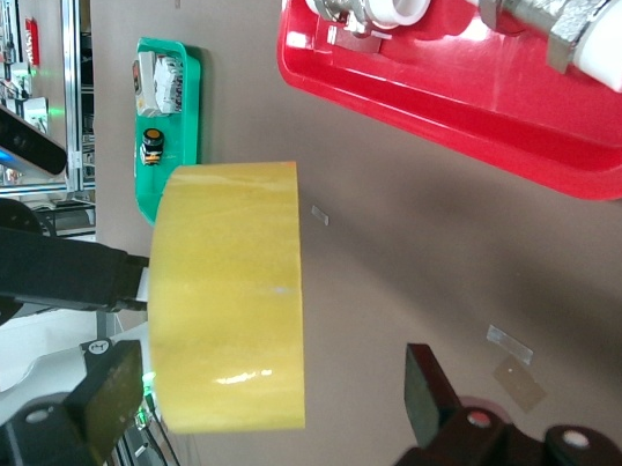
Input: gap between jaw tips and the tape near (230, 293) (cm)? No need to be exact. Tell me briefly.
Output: roughly 3 cm
